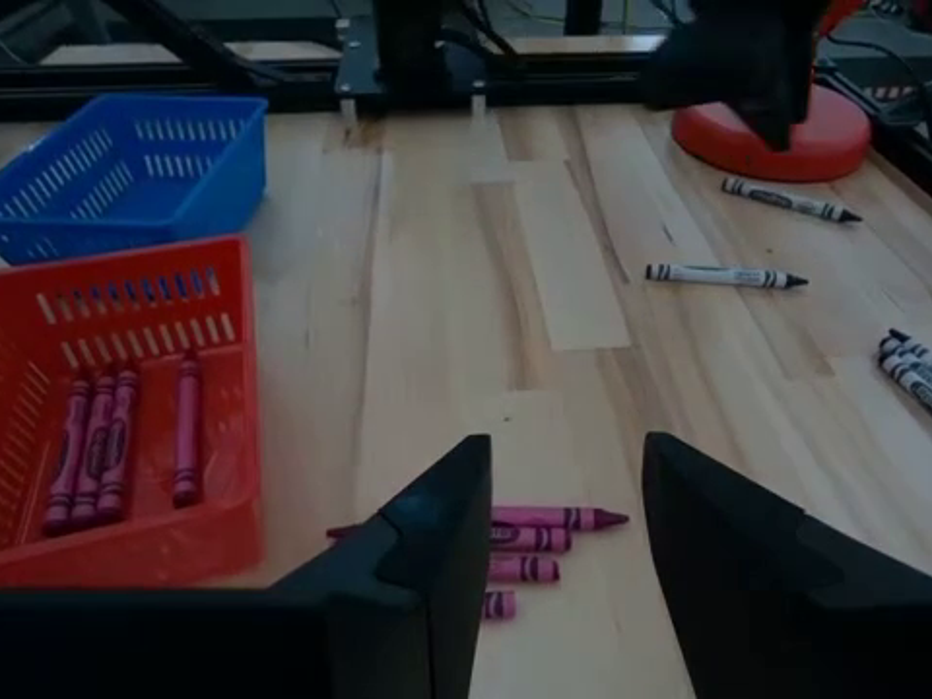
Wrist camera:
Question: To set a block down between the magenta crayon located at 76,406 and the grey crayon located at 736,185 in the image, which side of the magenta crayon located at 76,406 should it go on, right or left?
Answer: right

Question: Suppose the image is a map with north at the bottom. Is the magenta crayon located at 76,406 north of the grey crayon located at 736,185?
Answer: yes

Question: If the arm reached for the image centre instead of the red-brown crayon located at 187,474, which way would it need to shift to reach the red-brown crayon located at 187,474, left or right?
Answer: left

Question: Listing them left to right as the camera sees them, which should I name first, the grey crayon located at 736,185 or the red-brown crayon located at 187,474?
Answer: the red-brown crayon

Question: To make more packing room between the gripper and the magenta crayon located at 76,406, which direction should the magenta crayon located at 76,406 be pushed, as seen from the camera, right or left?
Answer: left

